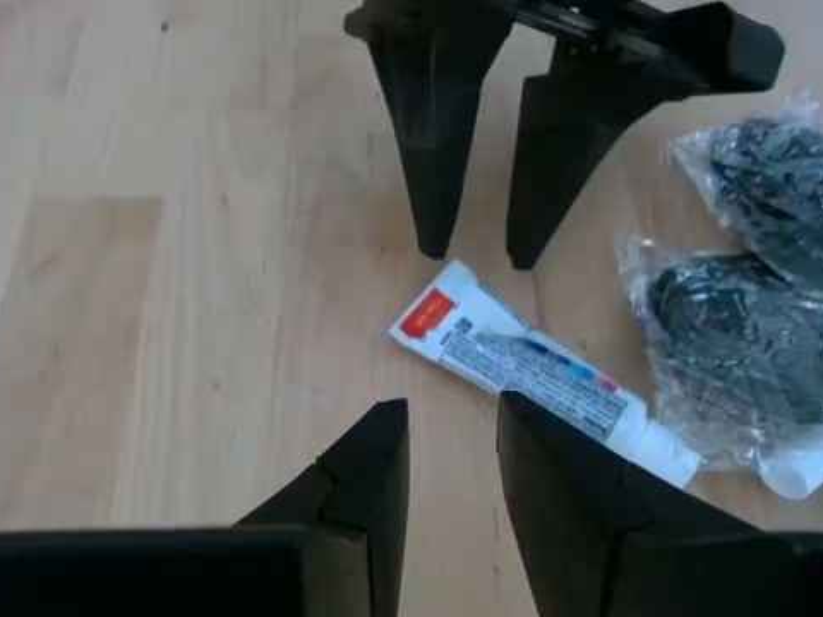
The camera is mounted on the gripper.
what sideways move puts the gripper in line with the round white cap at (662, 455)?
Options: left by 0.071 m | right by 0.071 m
right by 0.071 m
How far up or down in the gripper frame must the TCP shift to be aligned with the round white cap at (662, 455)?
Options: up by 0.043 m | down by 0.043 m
down by 0.043 m
